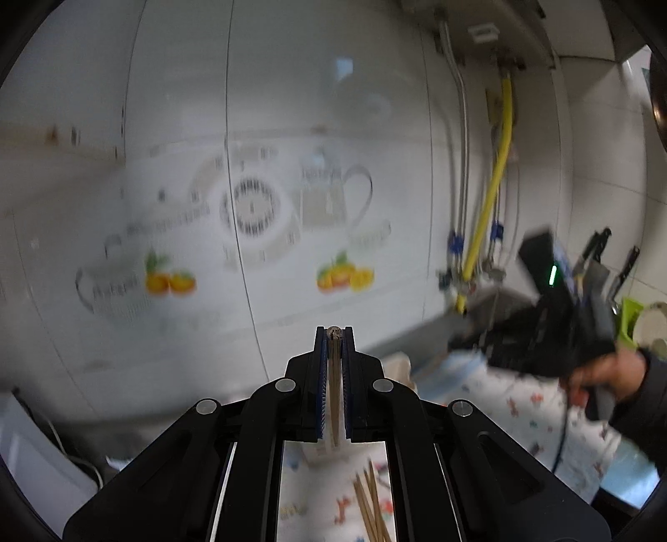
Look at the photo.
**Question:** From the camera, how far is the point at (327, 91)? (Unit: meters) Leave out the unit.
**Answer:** 0.280

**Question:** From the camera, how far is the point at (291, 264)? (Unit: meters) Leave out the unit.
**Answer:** 0.336

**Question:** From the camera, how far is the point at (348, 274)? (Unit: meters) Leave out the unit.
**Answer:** 0.386

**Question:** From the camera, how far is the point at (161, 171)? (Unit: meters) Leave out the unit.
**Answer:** 0.221

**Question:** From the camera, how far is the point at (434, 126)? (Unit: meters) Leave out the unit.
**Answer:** 0.380

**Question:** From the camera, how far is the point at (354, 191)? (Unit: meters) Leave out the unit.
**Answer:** 0.347

